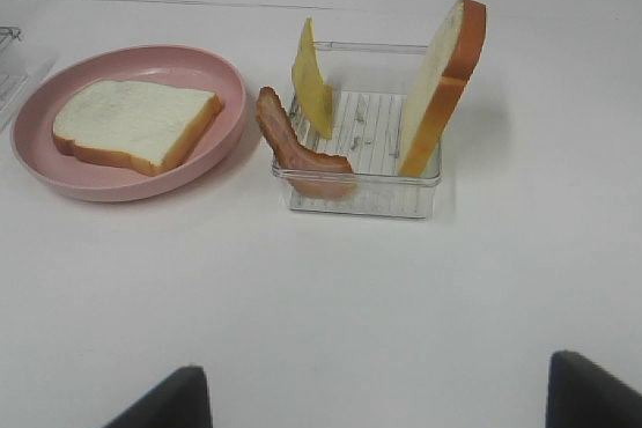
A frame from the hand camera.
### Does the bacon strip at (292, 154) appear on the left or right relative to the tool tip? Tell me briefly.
The bacon strip at (292, 154)? left.

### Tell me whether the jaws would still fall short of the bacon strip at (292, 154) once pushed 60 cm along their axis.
Nope

